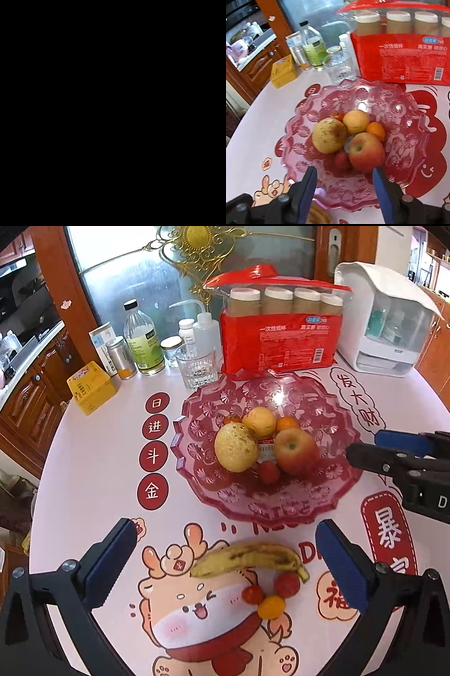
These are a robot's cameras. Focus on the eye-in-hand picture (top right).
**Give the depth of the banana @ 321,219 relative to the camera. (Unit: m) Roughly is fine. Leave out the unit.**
0.22

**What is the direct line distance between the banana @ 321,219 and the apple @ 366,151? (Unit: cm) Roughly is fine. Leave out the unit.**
14

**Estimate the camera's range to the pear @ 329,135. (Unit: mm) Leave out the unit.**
262

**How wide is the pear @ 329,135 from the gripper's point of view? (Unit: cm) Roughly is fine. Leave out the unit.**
7

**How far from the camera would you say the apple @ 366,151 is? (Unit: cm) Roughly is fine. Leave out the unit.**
23

